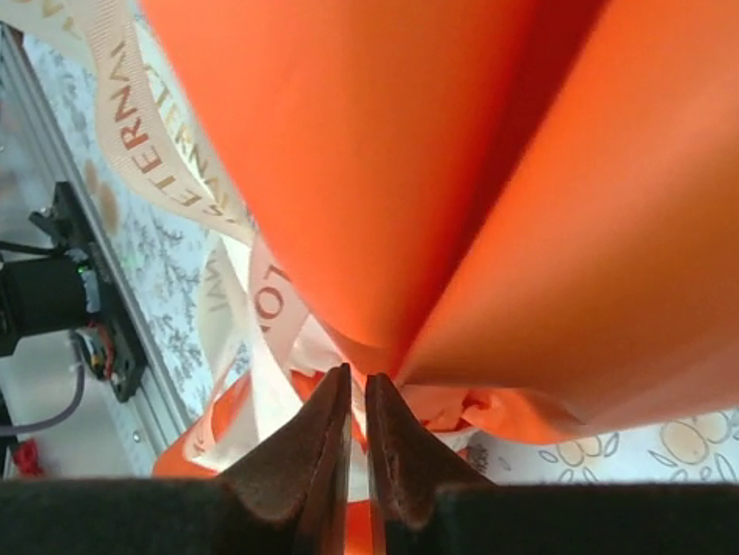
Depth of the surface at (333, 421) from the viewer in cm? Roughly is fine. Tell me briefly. It's 11 cm away.
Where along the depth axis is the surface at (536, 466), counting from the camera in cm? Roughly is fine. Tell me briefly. I'd estimate 21 cm.
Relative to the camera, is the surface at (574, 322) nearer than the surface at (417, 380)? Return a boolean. True
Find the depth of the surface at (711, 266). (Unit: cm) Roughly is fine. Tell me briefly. Roughly 8 cm.
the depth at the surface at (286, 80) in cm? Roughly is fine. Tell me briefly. That's 9 cm.
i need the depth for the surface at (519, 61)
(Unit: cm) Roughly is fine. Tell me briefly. Roughly 9 cm.
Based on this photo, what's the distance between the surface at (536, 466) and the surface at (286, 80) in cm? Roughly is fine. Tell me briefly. roughly 16 cm
